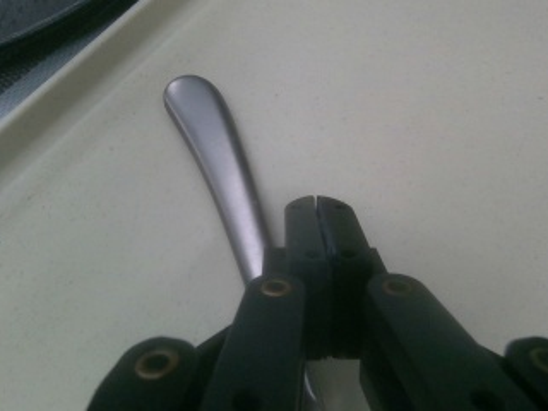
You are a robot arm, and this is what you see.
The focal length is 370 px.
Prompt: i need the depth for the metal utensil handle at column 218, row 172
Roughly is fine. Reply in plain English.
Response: Roughly 12 cm from the viewpoint.

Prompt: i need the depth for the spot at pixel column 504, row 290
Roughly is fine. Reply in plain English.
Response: Roughly 11 cm from the viewpoint.

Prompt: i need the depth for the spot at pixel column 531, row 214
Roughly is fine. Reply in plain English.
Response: Roughly 12 cm from the viewpoint.

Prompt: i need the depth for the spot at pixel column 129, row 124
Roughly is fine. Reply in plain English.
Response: Roughly 13 cm from the viewpoint.

